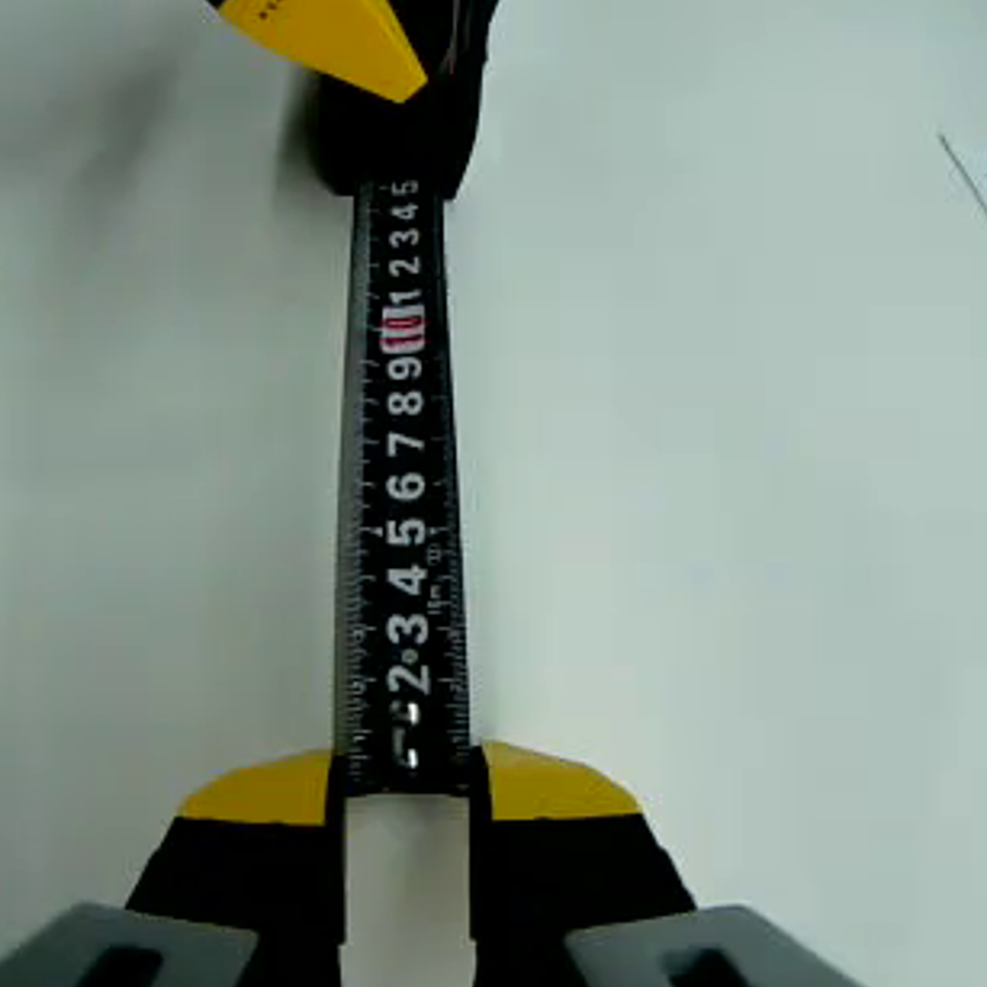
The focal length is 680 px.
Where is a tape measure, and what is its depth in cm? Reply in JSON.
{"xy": [400, 744], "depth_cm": 11.3}
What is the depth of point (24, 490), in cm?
15.0
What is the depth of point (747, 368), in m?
0.172
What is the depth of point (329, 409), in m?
0.162
